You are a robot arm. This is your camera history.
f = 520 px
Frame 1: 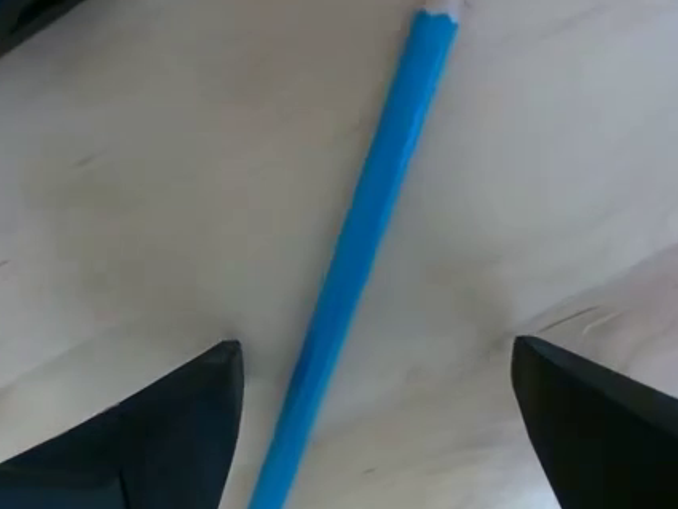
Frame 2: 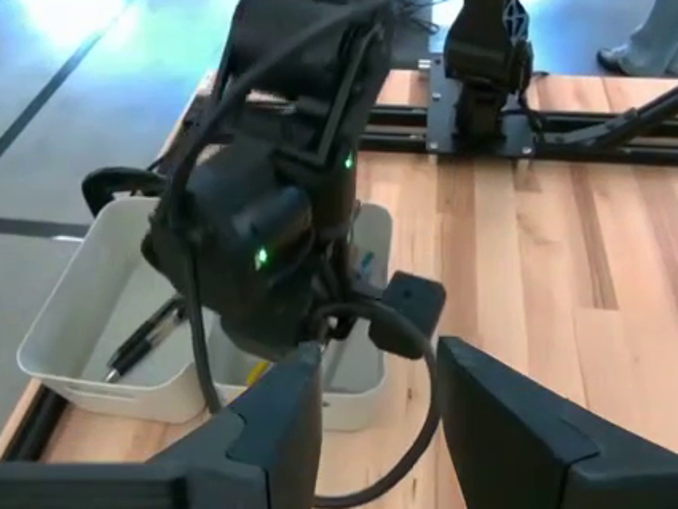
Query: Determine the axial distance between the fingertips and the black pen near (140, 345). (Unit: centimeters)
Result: 33 cm
